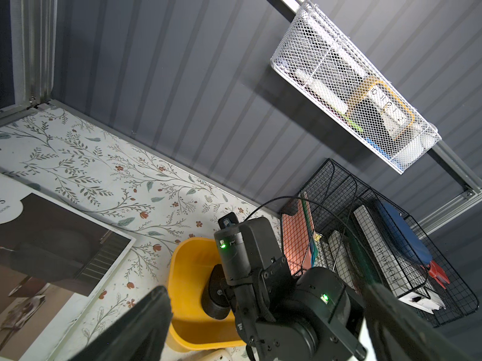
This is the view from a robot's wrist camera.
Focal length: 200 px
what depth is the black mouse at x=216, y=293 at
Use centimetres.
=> 36.1 cm, roughly.
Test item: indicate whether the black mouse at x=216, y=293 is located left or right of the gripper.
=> I'm going with left.
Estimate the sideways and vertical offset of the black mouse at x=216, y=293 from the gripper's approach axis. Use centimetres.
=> The gripper should go 8.7 cm to the left and 24.4 cm down.
